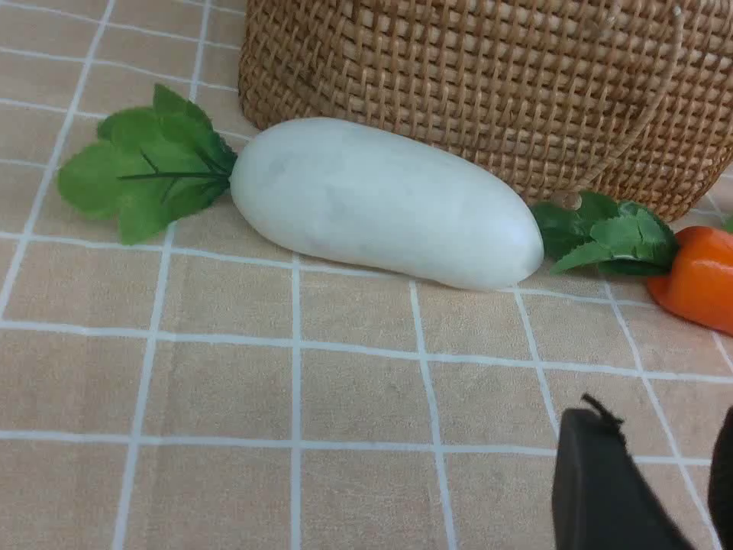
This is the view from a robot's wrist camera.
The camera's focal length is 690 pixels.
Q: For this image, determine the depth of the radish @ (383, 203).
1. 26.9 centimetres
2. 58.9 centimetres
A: 1
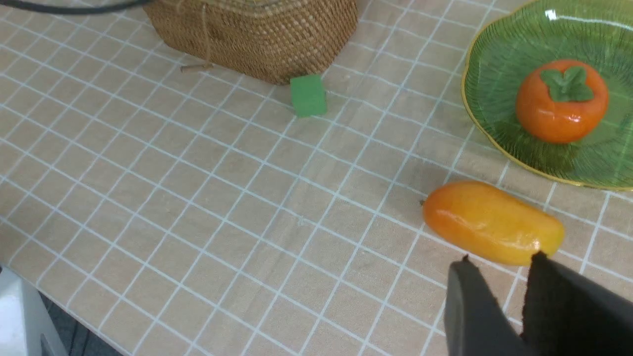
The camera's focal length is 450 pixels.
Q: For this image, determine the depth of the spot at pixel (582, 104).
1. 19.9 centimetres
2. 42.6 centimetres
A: 2
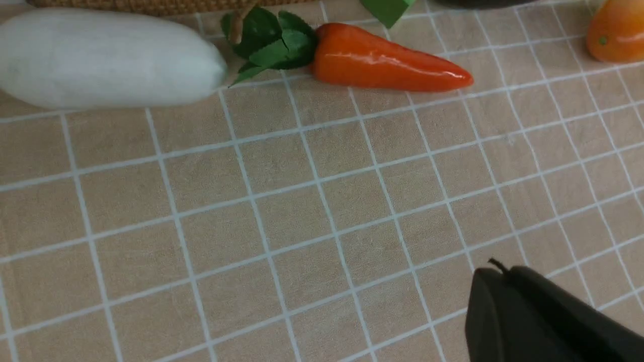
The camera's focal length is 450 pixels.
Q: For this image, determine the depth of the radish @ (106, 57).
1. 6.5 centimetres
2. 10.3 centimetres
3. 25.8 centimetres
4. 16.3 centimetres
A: 3
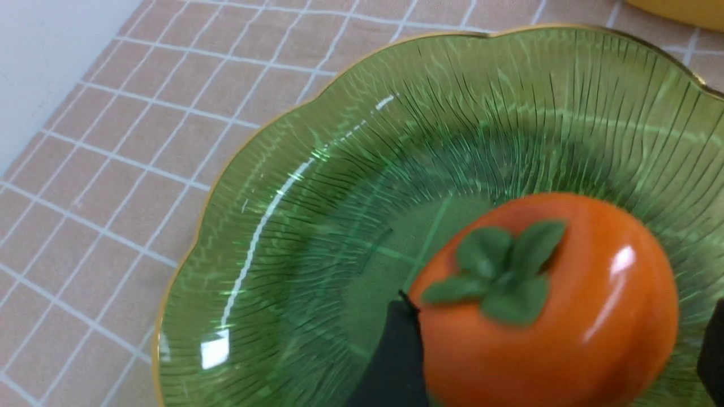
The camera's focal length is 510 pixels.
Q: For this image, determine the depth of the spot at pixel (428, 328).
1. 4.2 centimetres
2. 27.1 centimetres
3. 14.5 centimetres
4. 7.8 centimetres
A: 3
